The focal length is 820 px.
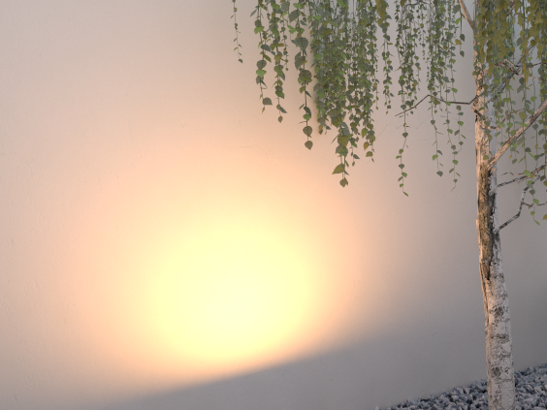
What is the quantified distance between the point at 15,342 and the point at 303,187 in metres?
1.10

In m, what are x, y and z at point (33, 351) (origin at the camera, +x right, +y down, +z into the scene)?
(-0.73, 0.48, 3.06)

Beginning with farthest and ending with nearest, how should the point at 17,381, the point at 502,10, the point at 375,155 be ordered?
the point at 375,155, the point at 17,381, the point at 502,10

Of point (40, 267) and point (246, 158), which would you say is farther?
point (246, 158)

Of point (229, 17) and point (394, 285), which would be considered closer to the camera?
point (229, 17)

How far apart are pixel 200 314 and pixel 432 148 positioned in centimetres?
119

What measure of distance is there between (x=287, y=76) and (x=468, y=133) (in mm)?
889

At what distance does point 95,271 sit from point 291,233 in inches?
27.7

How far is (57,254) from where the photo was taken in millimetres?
3081

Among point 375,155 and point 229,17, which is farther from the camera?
point 375,155

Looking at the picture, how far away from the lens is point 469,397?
3.54m

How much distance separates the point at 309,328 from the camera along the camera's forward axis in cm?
342

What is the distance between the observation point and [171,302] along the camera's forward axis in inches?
127

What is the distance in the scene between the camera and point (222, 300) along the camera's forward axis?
129 inches

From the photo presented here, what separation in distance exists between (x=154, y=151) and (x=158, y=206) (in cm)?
20

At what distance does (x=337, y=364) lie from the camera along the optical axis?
3468 mm

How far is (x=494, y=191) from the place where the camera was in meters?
3.11

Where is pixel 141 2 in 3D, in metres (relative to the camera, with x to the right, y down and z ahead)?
(-0.44, -0.70, 3.17)

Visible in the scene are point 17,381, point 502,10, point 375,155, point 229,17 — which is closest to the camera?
point 502,10

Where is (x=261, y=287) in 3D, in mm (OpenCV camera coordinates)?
(-37, 320, 3344)

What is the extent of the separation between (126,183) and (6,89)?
1.49 feet

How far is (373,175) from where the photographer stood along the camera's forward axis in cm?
353

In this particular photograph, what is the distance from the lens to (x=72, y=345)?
3098mm
